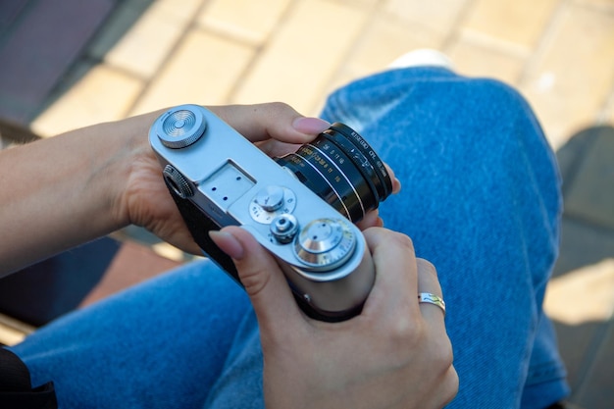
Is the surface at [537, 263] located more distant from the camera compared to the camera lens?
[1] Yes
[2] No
[1]
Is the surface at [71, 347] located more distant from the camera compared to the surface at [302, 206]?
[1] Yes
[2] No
[1]
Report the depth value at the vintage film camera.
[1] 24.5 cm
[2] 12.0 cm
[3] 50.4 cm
[3]
